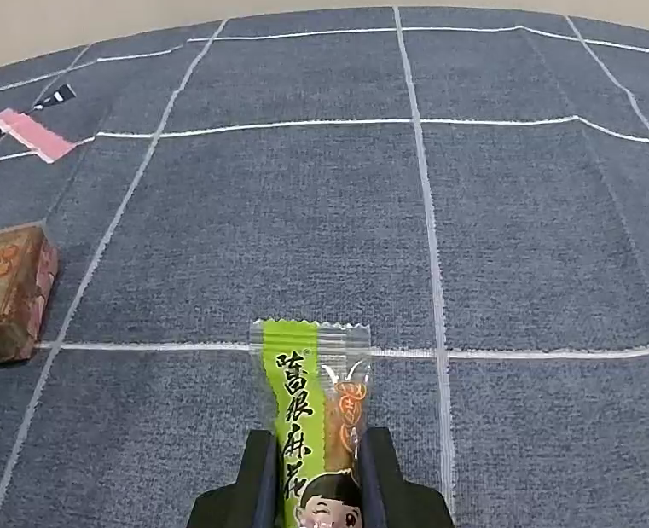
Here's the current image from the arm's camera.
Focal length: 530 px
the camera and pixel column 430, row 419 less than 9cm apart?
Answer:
no
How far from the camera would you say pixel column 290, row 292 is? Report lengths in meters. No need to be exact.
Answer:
Looks like 0.17m.
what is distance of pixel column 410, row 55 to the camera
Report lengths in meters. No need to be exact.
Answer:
Approximately 0.29m.
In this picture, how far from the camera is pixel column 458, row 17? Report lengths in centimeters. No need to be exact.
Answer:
About 33cm from the camera.
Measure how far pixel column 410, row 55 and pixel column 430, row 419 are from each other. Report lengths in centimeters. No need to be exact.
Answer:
Just about 23cm.
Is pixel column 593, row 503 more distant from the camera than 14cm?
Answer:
no
